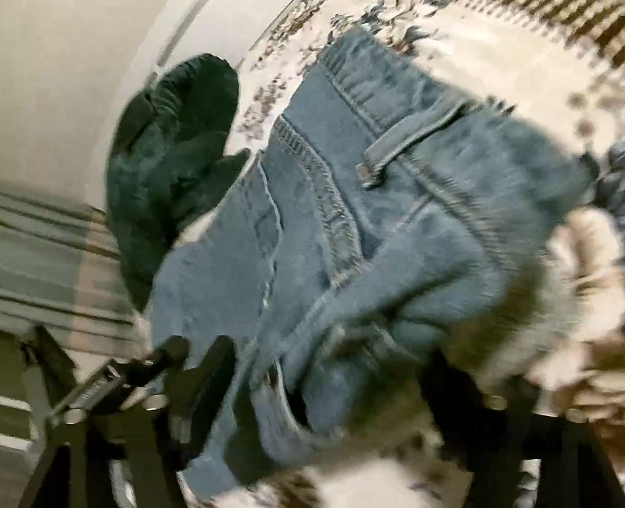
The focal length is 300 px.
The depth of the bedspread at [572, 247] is 17 cm.
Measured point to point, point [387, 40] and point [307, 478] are 64 cm apart.
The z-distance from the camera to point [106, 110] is 114 cm.
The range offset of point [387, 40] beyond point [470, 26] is 13 cm.
